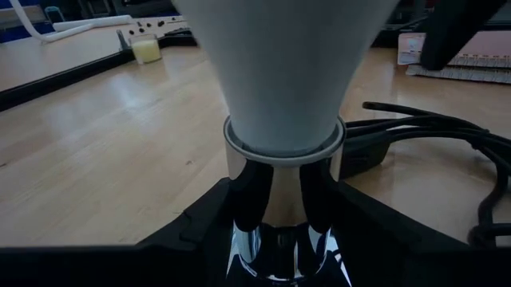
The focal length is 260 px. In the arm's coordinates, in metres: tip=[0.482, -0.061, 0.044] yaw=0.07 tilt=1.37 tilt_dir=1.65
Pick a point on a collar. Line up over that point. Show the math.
Collar: pixel (283, 147)
Spot straight below the gripper: (281, 255)
Offset right in the image: about 0.000 m
Offset up in the image: about -0.020 m (as if seen from straight overhead; perspective puts the point's pixel above the landing spot)
Image right, in the arm's axes = (cos(yaw), sin(yaw)) = (cos(0.07), sin(0.07)) = (0.998, 0.070)
Image up, in the arm's axes = (-sin(yaw), cos(yaw)) = (-0.070, 0.998)
Move = offset right * image right + offset up * image up = 0.000 * (0.998, 0.070) + (-0.020) * (-0.070, 0.998) = (0.001, -0.020) m
Target = tip + move = (0.482, -0.061) + (0.001, -0.020) = (0.483, -0.081) m
Length of the move = sqrt(0.001^2 + (-0.020)^2) = 0.02002 m
Lined up to begin with (within 0.02 m)? 0.02002 >= 0.02, so no
